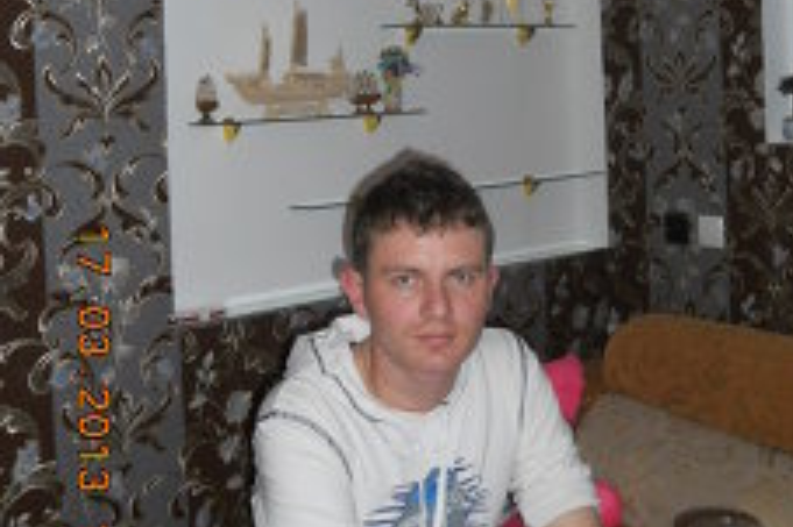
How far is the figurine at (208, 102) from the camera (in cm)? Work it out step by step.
Edge pixels: (207, 74), (207, 124)
Physical size ≈ 10.2 cm
Size in pixels = 124 - 74 = 50 px
Focal length ≈ 1320 px
Distance from the camera = focal length · physical size / size in pixels = 1320 · 10.2 / 50 = 269.3 cm
